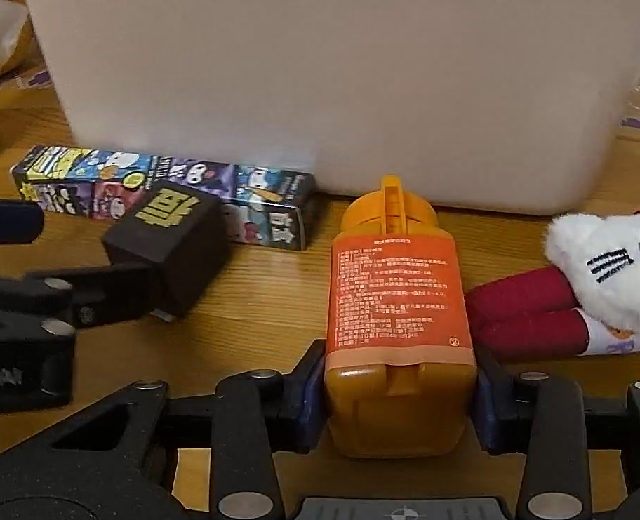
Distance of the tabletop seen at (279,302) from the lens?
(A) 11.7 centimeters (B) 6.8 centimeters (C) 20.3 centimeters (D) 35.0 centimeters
C
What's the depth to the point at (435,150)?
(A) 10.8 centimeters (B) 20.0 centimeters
B
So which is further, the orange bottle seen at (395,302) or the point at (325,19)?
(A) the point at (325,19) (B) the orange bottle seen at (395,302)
A
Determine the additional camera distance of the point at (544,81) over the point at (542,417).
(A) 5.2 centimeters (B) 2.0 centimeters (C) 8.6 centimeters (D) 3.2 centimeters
C
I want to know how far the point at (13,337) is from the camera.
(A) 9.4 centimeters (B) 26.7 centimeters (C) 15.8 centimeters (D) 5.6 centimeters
A
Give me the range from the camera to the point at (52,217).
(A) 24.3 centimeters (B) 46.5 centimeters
A
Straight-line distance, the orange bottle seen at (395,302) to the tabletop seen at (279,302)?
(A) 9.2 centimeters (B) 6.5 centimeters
A
